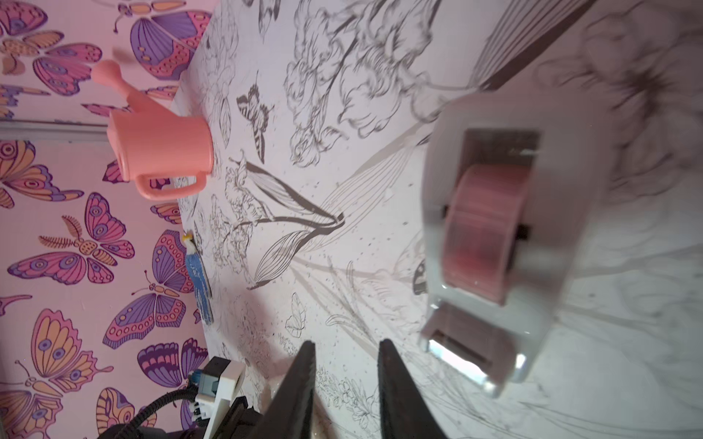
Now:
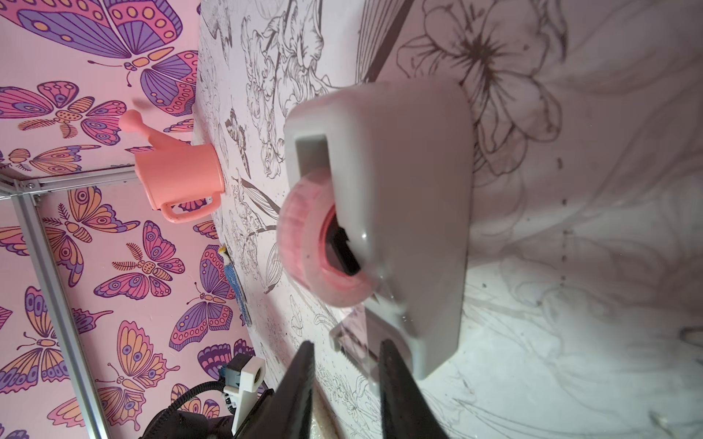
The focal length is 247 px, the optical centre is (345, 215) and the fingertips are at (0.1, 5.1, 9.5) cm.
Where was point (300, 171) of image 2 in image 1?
[459, 162]
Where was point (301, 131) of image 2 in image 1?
[482, 122]
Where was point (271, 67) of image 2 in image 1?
[338, 51]
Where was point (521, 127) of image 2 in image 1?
[679, 157]
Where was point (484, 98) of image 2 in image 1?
[640, 126]
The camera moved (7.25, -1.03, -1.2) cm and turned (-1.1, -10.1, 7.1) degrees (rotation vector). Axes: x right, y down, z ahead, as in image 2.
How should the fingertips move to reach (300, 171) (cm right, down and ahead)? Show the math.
In image 1: (459, 162)
Lens distortion: small
Without the rotation = (459, 162) rotated by (1.1, 10.1, -7.1) degrees = (509, 133)
Disparity in x = 509 - 300 = 209 px
Pixels from centre = 509 - 345 = 164 px
Depth = (focal length * move right - pixels from centre * move ahead) / disparity = (247 * 7.25 - 164 * (-1.2)) / 209 = (1790.75 - (-196.8)) / 209 = 1987.55 / 209 = 9.5 cm
Right of the camera = (x - centre x) * depth / focal length = (300 - 345) * 9.5 / 247 = -1.7 cm
Down from the camera = (y - centre y) * depth / focal length = (171 - 215) * 9.5 / 247 = -1.7 cm
Offset = (right, down, depth) - fingertips = (-1.7, -1.7, 9.5) - (0.1, 5.1, 9.5) = (-1.8, -6.8, 0.0) cm
Is that point where the fingertips would close? no
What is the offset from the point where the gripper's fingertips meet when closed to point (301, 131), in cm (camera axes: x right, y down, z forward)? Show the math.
In image 1: (482, 122)
Lens distortion: small
Without the rotation = (482, 122) rotated by (1.1, 10.1, -7.1) degrees = (532, 83)
Disparity in x = 532 - 301 = 231 px
Pixels from centre = 532 - 345 = 187 px
Depth = (focal length * move right - pixels from centre * move ahead) / disparity = (247 * 7.25 - 187 * (-1.2)) / 231 = (1790.75 - (-224.4)) / 231 = 2015.15 / 231 = 8.7 cm
Right of the camera ≈ -1.6 cm
Down from the camera ≈ -2.7 cm
Offset = (right, down, depth) - fingertips = (-1.6, -2.7, 8.7) - (0.1, 5.1, 9.5) = (-1.7, -7.8, -0.8) cm
Is that point where the fingertips would close? no
